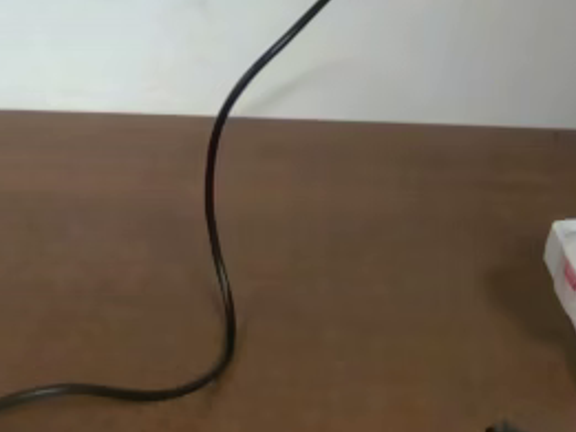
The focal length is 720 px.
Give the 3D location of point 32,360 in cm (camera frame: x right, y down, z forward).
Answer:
(-12.9, 7.4, 34.8)

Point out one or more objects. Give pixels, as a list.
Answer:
- cable (212, 217)

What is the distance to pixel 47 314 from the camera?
380mm

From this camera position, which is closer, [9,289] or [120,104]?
[9,289]

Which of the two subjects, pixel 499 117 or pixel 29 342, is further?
pixel 499 117

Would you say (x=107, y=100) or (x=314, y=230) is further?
(x=107, y=100)

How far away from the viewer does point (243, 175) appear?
0.534 metres

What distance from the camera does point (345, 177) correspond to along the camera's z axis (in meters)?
0.538

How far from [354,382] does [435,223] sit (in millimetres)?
164

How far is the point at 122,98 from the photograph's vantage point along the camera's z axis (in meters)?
0.618

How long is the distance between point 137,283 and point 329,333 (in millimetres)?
112

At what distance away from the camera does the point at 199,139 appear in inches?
23.02

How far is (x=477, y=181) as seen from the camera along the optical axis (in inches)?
21.32

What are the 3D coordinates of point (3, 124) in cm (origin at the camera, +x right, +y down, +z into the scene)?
(-24.9, -8.1, 59.6)

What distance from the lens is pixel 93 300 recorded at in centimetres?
39.3

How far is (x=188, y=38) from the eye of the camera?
59.2cm

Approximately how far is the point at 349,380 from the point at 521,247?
16.7cm

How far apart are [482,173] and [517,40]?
11.7 cm
